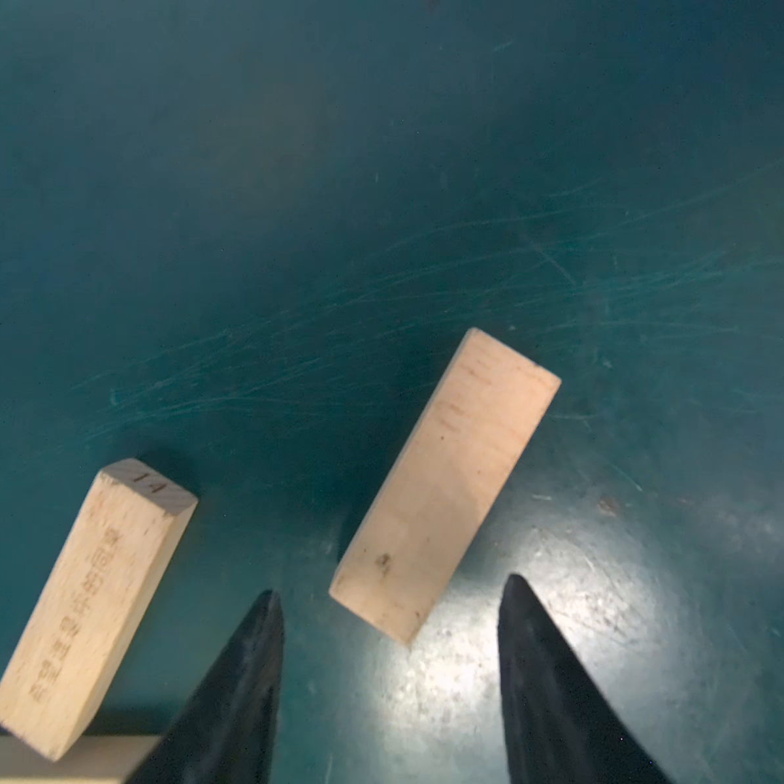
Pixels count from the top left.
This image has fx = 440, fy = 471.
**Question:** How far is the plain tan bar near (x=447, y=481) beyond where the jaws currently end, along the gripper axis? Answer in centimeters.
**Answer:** Roughly 2.4 centimeters ahead of the tips.

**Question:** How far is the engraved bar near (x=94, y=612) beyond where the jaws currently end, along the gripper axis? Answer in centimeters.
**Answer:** Roughly 1.8 centimeters ahead of the tips.

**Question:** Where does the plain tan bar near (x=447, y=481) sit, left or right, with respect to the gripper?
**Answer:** Going by the photo, right.

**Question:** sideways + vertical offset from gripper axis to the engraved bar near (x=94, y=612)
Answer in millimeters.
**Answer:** The gripper should go 75 millimeters to the left and 25 millimeters down.

